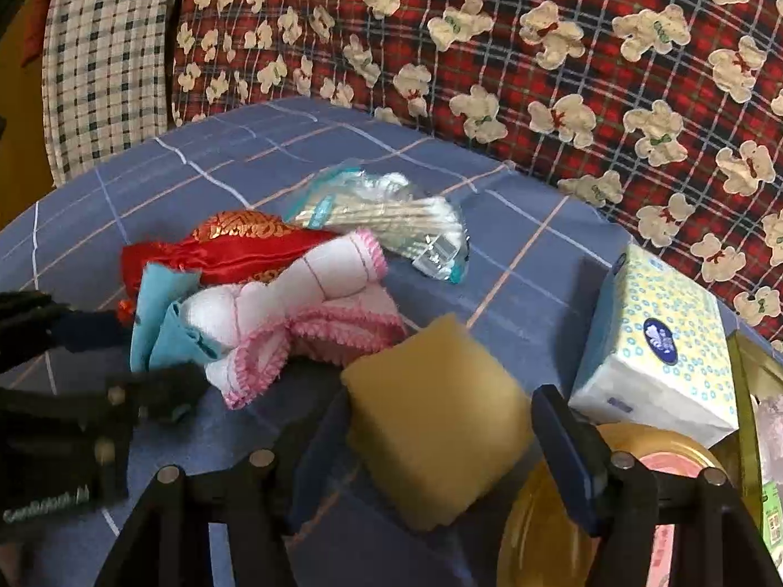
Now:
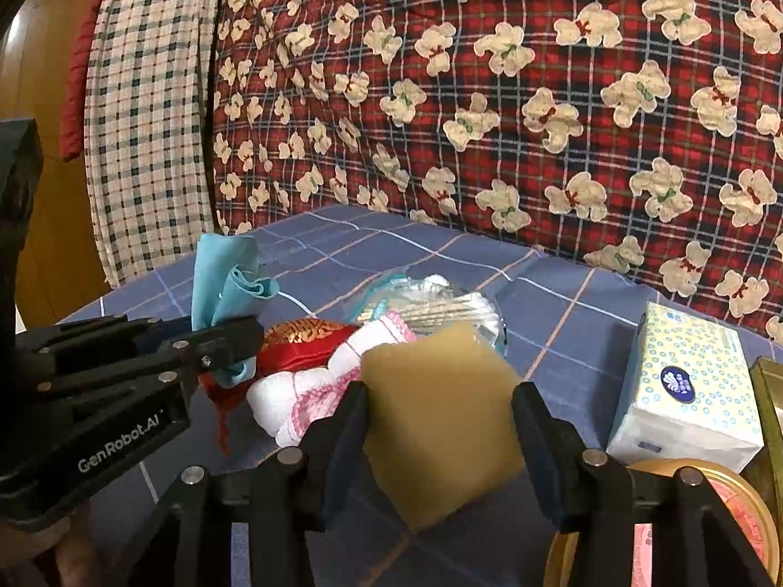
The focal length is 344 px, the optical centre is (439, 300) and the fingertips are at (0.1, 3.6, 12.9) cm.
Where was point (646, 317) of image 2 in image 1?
[626, 258]
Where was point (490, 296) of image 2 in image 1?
[454, 202]
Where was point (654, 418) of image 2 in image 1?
[632, 375]
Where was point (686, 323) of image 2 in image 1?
[668, 274]
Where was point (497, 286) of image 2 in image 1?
[462, 194]
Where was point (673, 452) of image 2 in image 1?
[645, 415]
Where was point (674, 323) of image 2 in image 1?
[657, 271]
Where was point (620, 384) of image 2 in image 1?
[588, 325]
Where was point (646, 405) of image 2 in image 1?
[626, 359]
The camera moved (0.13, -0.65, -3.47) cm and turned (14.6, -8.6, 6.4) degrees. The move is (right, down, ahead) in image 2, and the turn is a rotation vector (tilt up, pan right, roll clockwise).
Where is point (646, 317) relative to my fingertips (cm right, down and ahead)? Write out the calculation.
In image 1: (626, 258)
Lens distortion: too large to triangulate
Depth ≈ 22.2 cm
Right of the camera ≈ 15.3 cm
Down from the camera ≈ 1.2 cm
From the fingertips = (right, down, depth) − fingertips = (15.3, 1.2, 22.2) − (0.1, 3.6, 12.9) = (15.2, -2.4, 9.3) cm
Between the fingers? no
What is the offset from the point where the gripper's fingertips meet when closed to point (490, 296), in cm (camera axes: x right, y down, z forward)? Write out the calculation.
In image 1: (454, 202)
Lens distortion: small
With the camera's turn undone = (454, 202) rotated by (-14.6, 8.6, -6.4) degrees = (499, 287)
Shift in x = 499 − 490 = 9 px, too small to triangulate
Depth ≈ 33.1 cm
Right of the camera = (x − centre x) × depth ÷ focal length = (490 − 439) × 33.1 ÷ 344 = 4.9 cm
Down from the camera = (y − centre y) × depth ÷ focal length = (296 − 300) × 33.1 ÷ 344 = -0.4 cm
From the fingertips = (right, down, depth) − fingertips = (4.9, -0.4, 33.1) − (0.1, 3.6, 12.9) = (4.8, -4.0, 20.2) cm
Between the fingers? no
